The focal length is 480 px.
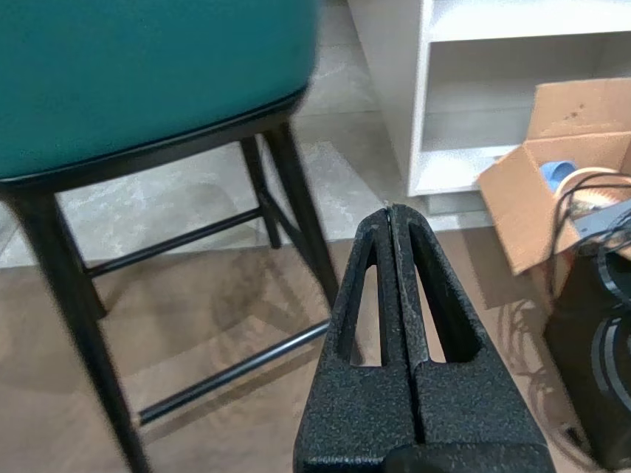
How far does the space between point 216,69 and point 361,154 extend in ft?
3.185

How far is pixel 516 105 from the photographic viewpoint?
1.261m

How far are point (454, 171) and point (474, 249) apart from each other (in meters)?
0.187

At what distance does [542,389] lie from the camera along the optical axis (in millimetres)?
793

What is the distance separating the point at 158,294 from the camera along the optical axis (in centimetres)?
102.7

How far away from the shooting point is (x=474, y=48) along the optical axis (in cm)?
116.8

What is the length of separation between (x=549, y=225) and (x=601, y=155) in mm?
323

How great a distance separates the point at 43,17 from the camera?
31.8 cm

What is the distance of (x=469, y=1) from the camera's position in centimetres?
89.9

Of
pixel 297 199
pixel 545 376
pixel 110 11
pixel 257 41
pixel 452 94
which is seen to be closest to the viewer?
pixel 110 11

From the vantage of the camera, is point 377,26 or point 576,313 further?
point 377,26

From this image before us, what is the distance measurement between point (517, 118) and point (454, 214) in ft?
1.108

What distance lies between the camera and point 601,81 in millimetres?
864

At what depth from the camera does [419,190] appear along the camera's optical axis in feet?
3.369

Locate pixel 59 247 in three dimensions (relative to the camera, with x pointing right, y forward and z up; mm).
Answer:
(-265, 506, -11)

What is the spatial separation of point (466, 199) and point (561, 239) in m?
0.381

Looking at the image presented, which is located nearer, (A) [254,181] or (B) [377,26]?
(A) [254,181]

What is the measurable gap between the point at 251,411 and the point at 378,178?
697 millimetres

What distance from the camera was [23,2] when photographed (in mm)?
308

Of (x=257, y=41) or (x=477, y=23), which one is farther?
(x=477, y=23)

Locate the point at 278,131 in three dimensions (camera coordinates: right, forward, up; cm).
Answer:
(-4.3, 55.5, 12.2)

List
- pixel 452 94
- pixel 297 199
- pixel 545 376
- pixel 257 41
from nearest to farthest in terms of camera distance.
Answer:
pixel 257 41 → pixel 297 199 → pixel 545 376 → pixel 452 94

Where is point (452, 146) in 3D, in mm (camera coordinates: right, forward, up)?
(339, 1149, 224)
